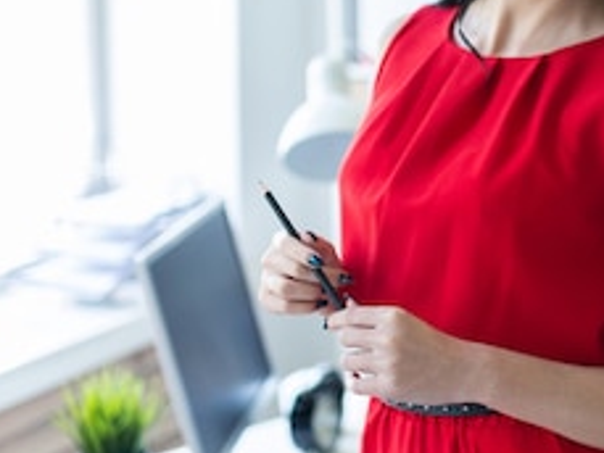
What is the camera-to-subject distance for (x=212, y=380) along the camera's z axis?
7.14ft

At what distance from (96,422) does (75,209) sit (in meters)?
1.09

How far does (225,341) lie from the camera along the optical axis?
228cm

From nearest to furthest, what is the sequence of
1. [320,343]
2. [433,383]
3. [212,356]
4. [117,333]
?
1. [433,383]
2. [212,356]
3. [117,333]
4. [320,343]

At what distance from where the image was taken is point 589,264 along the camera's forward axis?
141cm

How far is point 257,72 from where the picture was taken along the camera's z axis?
358cm

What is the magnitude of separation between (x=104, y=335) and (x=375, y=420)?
5.01 feet

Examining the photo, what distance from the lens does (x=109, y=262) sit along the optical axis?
10.4 ft

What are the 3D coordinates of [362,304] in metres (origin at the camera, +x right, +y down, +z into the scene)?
(0.06, 0.08, 1.52)

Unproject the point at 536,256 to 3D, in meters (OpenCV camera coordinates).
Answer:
(0.22, 0.03, 1.40)

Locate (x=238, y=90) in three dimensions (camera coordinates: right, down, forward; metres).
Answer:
(-0.14, -0.31, 3.48)

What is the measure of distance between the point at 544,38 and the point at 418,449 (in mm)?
423

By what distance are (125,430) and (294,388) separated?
1.20ft

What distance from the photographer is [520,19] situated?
59.1 inches

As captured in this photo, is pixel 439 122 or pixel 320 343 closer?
pixel 439 122

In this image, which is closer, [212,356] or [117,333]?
[212,356]

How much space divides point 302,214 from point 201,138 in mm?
480

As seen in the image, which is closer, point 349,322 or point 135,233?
point 349,322

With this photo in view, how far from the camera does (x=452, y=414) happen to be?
1.46 metres

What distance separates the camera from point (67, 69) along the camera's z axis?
3.51m

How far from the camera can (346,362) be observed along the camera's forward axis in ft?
4.69

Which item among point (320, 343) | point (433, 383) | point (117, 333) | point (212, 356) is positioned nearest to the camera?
point (433, 383)

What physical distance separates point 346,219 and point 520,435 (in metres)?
0.29
